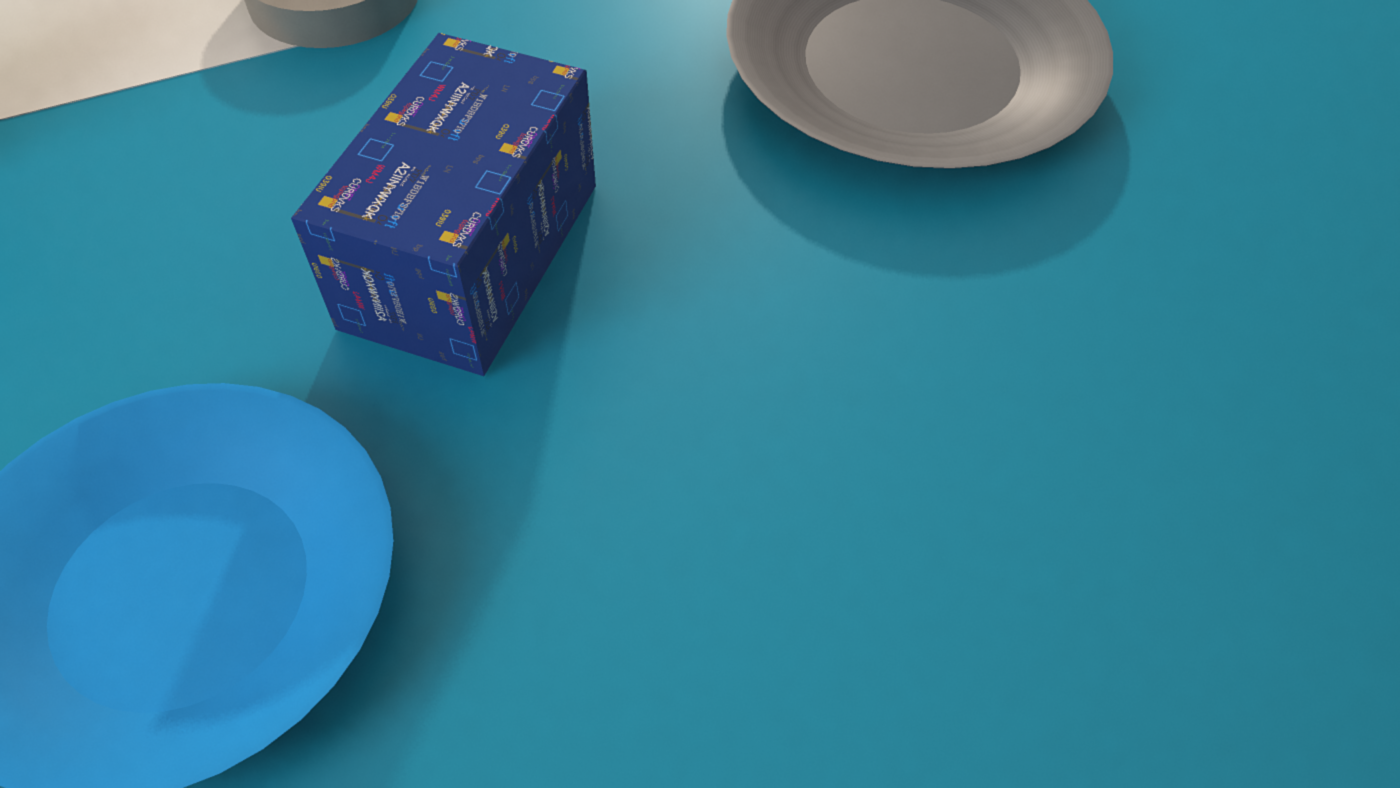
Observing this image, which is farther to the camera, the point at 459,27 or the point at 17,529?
the point at 459,27

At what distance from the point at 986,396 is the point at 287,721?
0.309 m

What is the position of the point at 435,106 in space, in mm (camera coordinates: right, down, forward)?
(-115, -125, 484)

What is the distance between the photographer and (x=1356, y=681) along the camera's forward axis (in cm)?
41.7

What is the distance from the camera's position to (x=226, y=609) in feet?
1.383

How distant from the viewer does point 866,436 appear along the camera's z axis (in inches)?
18.77

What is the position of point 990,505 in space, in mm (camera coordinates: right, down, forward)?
(120, 46, 458)

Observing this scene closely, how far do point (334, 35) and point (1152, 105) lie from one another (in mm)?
449

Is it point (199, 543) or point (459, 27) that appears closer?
point (199, 543)

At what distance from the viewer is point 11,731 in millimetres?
382

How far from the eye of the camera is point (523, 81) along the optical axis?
0.495 meters

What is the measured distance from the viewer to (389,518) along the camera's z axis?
1.391ft

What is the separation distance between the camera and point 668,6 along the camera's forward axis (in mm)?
647

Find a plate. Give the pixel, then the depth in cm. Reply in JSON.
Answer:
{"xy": [180, 584], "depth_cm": 42.7}

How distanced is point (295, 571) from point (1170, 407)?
37.3 centimetres

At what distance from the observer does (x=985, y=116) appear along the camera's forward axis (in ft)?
1.938

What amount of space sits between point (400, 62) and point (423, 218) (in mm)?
210

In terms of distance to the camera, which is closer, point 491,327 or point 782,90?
point 491,327
